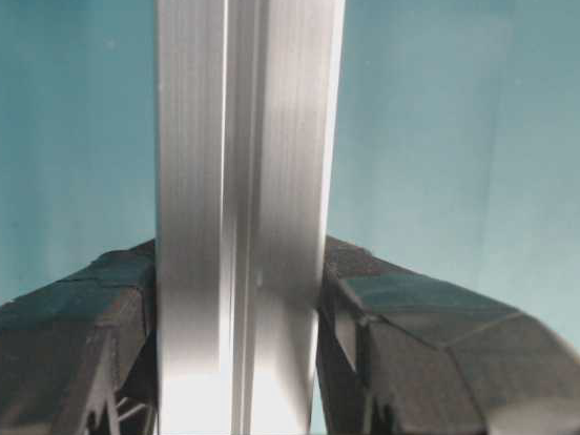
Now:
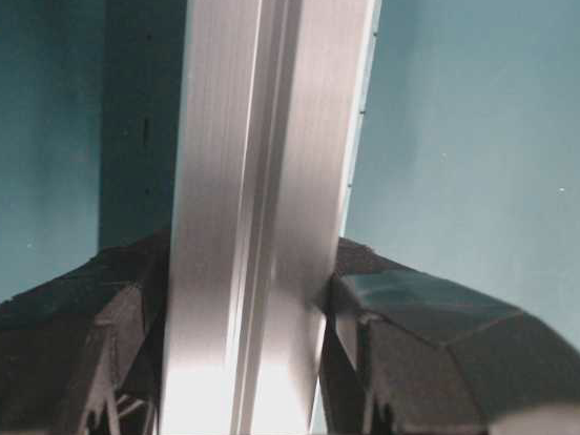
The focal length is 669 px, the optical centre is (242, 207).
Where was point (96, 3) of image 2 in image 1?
hidden
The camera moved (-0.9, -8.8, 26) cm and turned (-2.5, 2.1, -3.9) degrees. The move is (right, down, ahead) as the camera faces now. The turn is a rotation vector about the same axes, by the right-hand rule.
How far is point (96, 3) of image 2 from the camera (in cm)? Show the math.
In image 1: hidden, so can't triangulate
Depth ≈ 16.5 cm
